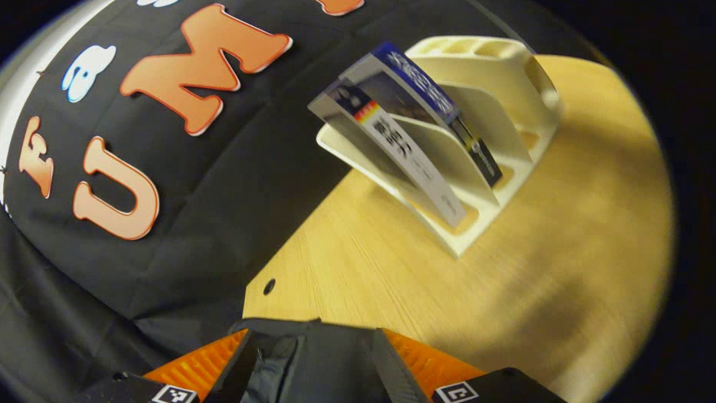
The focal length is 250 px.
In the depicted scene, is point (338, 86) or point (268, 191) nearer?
point (338, 86)

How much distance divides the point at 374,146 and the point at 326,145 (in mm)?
152

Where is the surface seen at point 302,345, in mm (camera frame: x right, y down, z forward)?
(-80, 266, 329)

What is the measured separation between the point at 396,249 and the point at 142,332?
105.3cm

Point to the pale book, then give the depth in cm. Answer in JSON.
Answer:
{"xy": [407, 156], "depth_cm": 28.0}

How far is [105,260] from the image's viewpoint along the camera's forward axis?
1.592 feet

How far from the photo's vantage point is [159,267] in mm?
596

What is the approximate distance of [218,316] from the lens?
741 mm

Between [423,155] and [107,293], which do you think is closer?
[423,155]

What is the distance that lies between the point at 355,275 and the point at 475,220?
0.788 feet

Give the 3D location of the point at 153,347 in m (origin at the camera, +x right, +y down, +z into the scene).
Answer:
(-0.776, 0.638, 0.535)

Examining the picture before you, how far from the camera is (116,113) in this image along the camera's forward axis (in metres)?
0.382

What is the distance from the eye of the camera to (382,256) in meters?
0.421

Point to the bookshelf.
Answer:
[506,60]

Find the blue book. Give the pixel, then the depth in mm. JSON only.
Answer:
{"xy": [422, 87], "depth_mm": 264}

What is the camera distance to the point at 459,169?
30.7 cm

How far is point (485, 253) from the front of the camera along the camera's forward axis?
287mm

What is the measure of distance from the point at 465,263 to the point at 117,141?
0.858 m

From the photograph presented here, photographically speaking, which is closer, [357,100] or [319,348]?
[357,100]

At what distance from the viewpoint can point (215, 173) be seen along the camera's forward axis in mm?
586
